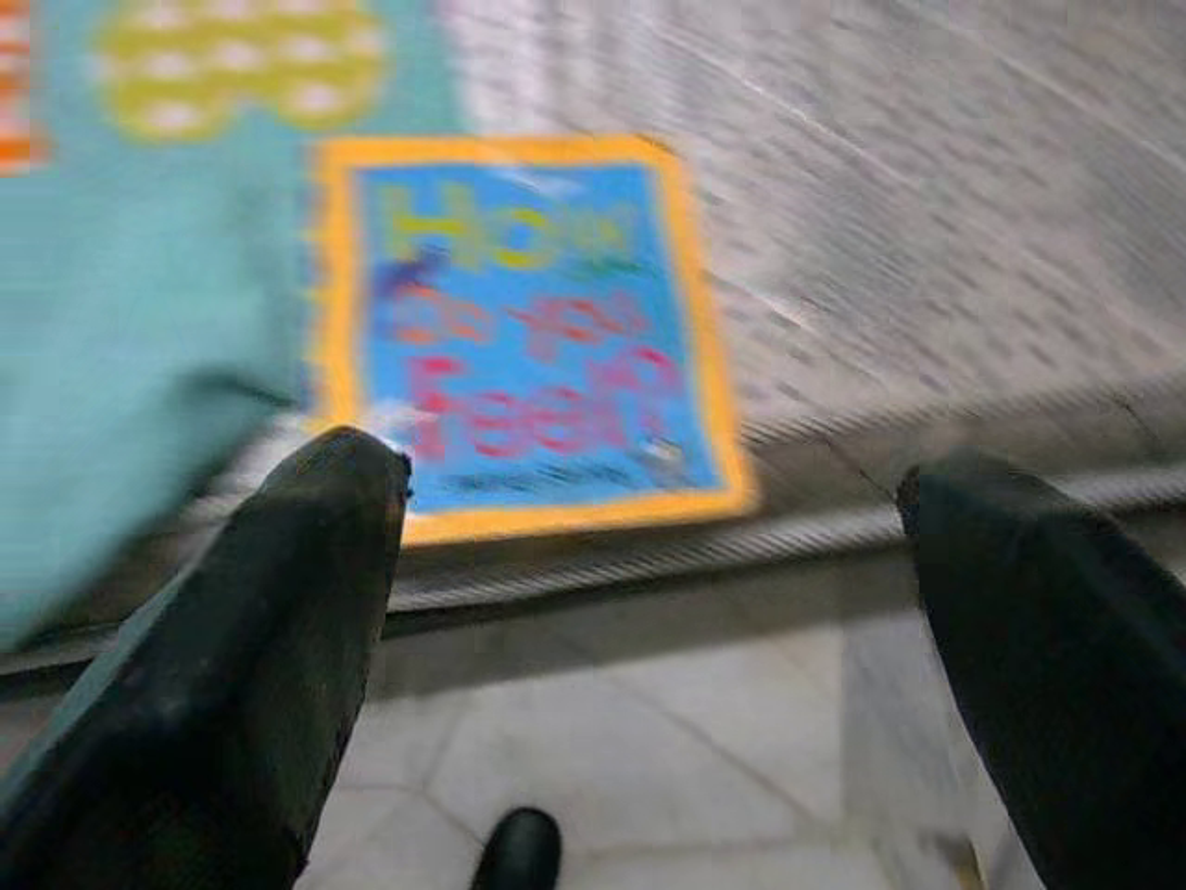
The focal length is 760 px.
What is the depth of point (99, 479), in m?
0.25
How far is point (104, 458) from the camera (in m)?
0.25
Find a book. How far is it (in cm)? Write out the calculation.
Location: (530, 334)
Endpoints: (325, 347), (714, 314)
Span in the image = √((714 − 325)² + (347 − 314)²) = 390 px
Physical span ≈ 15.2 cm
Depth = focal length × physical span / span in the image = 760 × 15.2 / 390 = 29.6 cm
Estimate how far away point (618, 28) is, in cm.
35.7
